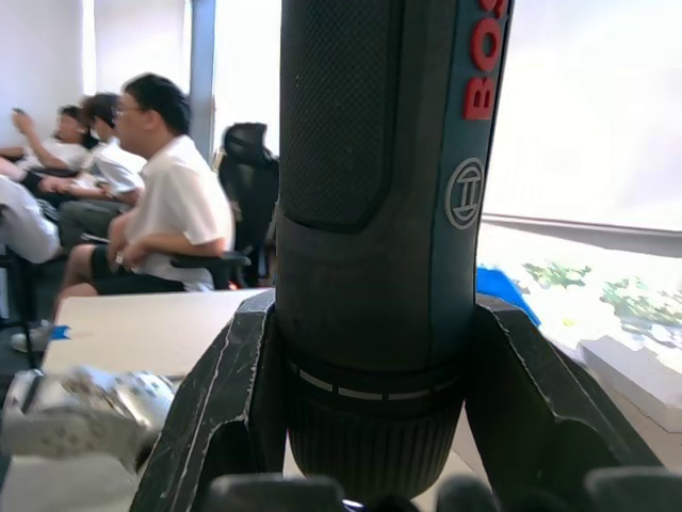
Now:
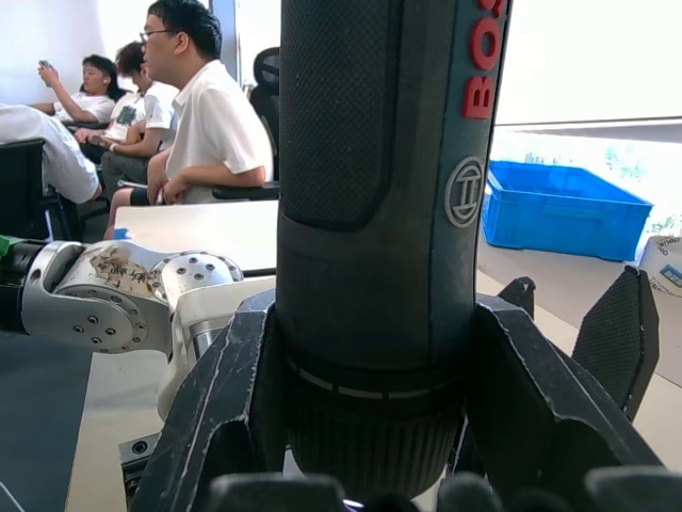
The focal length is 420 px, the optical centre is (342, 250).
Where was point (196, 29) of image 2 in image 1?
[167, 108]
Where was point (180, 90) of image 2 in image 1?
[147, 160]
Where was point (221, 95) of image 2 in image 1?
[185, 171]
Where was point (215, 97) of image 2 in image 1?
[179, 173]
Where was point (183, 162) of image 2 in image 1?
[145, 228]
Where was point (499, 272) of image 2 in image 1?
hidden
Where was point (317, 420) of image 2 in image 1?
on the gripper
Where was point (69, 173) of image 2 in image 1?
[28, 235]
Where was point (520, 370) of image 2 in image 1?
on the gripper
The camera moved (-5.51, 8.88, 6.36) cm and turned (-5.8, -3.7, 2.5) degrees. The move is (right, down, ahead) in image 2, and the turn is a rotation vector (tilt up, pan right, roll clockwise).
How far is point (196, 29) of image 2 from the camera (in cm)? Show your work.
In image 1: (167, 108)
Lens distortion: small
With the camera's turn undone = (167, 108) rotated by (5.8, 3.7, -2.5) degrees = (185, 71)
Parallax in y = 71 − 29 = 42 px
Pixels from centre = 71 − 250 = -179 px
Depth = (focal length × move down − pixels from centre × move ahead) / parallax = (420 × 8.88 − (-179) × 6.36) / 42 = (3729.6 − (-1138.44)) / 42 = 4868.04 / 42 = 115.9 cm
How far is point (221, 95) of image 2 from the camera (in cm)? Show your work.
In image 1: (185, 171)
Lens distortion: small
With the camera's turn undone = (185, 171) rotated by (5.8, 3.7, -2.5) degrees = (208, 135)
Parallax in y = 135 − 95 = 40 px
Pixels from centre = 135 − 250 = -115 px
Depth = (focal length × move down − pixels from centre × move ahead) / parallax = (420 × 8.88 − (-115) × 6.36) / 40 = (3729.6 − (-731.4)) / 40 = 4461 / 40 = 111.5 cm
